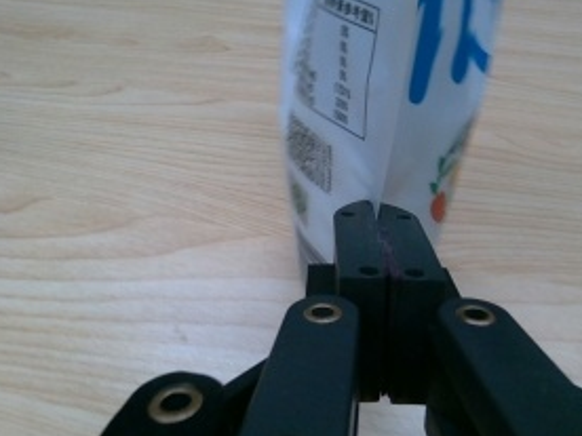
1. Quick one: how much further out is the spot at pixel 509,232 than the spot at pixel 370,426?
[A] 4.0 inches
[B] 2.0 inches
B
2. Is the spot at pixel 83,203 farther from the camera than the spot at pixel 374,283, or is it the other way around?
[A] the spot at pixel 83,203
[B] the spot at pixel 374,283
A
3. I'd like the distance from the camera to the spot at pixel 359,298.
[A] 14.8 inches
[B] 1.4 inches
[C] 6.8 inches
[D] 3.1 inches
D
